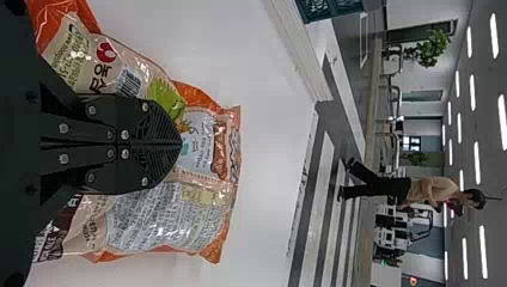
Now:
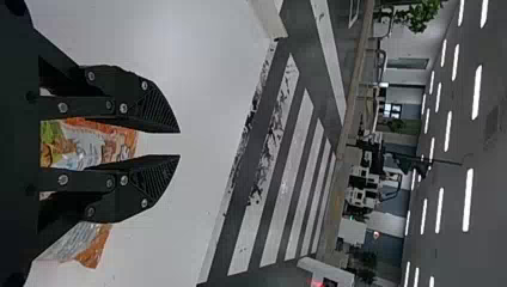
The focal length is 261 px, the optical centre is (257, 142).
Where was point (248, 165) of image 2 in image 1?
hidden
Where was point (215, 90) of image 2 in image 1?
[272, 172]
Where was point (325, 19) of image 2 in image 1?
[339, 63]
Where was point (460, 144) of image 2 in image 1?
[494, 177]
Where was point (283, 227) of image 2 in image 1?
[314, 279]
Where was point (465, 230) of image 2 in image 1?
out of view
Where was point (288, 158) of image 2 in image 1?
[314, 203]
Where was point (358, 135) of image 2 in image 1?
[380, 172]
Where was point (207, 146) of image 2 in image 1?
[266, 236]
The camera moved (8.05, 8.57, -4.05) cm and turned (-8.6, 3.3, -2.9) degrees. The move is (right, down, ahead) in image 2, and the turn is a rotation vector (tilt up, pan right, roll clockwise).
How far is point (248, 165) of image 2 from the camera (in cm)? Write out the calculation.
Same point in image 1: hidden, so can't triangulate
Depth by eye: about 227.7 cm
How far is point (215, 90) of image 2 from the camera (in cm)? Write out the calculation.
Same point in image 1: (272, 172)
Lens distortion: small
With the camera's turn undone = (272, 172) rotated by (8.6, -3.3, 2.9) degrees = (256, 133)
Shift in y = 133 - 90 = 43 px
Pixels from centre = 133 - 142 = -9 px
Depth = (focal length * move down - pixels from centre * move ahead) / shift = (261 * 8.57 - (-9) * (-4.05)) / 43 = (2236.77 - 36.45) / 43 = 2200.32 / 43 = 51.2 cm
